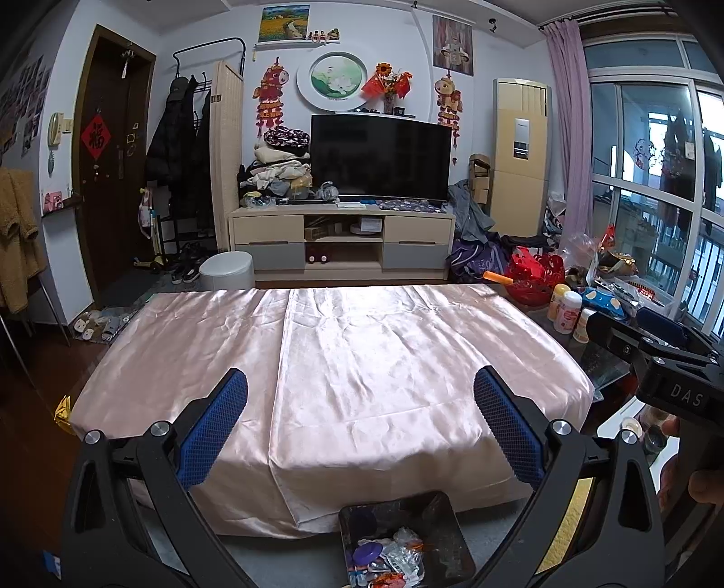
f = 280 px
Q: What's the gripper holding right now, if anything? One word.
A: Nothing
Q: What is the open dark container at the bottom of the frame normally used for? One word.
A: Trash
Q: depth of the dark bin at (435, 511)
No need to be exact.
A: 0.4 metres
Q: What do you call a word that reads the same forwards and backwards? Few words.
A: A palindrome
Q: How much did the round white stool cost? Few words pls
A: Can't tell from the photo
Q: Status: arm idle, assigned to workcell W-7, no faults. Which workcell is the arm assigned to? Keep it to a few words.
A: Workcell W-7
